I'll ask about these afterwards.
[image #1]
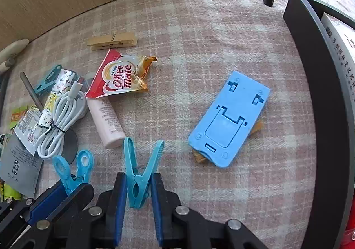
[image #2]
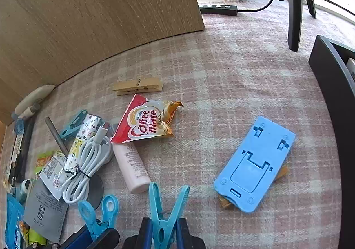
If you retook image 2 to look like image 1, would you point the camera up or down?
down
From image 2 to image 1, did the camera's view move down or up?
down
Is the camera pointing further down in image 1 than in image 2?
yes
